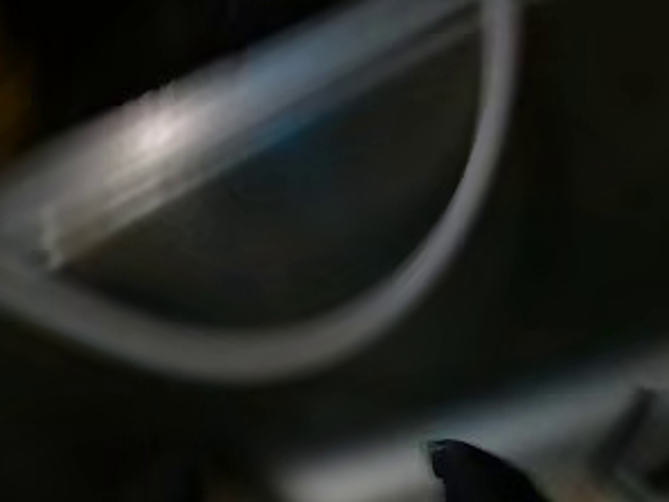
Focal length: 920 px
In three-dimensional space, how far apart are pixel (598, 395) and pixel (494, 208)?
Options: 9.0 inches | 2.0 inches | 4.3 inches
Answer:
4.3 inches
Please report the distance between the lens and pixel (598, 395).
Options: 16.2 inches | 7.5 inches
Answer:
16.2 inches
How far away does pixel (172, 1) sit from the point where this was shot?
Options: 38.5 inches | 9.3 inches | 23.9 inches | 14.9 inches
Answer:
14.9 inches
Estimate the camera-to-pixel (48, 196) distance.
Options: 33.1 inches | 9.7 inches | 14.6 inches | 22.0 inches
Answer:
14.6 inches
